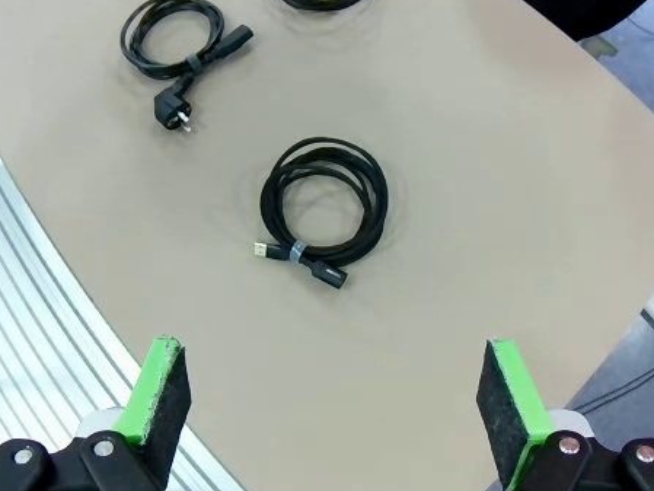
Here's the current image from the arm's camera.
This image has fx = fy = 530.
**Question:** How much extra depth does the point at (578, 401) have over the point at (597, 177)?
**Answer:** 30.0 inches

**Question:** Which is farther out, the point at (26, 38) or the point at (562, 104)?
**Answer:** the point at (26, 38)

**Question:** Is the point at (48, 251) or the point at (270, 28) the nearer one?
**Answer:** the point at (270, 28)

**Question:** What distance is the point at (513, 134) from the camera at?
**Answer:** 21.1 inches

